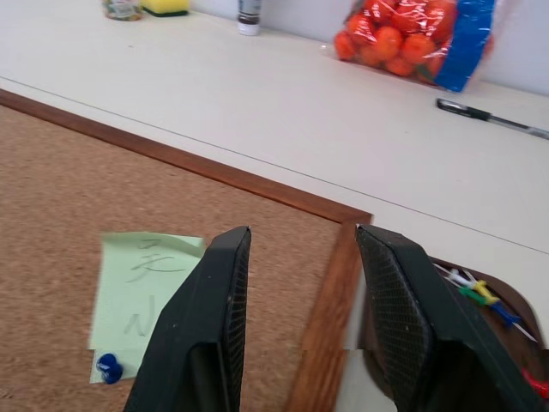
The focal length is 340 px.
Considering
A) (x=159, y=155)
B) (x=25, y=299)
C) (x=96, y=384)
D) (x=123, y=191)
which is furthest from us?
(x=159, y=155)

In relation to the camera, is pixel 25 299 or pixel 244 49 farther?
pixel 244 49

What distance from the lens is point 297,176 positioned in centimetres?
27.3

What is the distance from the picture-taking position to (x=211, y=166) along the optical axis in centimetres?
24.1

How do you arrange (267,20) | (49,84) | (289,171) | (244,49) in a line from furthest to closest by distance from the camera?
(267,20), (244,49), (49,84), (289,171)

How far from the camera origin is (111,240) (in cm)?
18.1

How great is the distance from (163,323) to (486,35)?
531 millimetres

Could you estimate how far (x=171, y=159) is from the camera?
242 mm

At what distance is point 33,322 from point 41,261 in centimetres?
3.4

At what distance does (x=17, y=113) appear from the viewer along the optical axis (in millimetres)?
262

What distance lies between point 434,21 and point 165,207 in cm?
44.7

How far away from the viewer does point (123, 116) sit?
30.3 cm

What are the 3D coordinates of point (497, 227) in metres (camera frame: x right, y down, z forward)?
(0.182, 0.016, 0.263)

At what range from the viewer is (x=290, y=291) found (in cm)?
17.4

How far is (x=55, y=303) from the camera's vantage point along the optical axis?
15.1cm

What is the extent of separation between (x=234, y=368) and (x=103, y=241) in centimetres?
14.3

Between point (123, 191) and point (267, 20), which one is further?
point (267, 20)

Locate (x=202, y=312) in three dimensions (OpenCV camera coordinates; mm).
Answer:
(-12, 20, 62)

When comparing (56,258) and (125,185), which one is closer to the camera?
(56,258)

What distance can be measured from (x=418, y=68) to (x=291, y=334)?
1.540 ft

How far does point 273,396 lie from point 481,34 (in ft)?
1.641

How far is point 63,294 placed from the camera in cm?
15.5

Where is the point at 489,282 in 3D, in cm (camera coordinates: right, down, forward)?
(13.2, 4.5, 19.8)
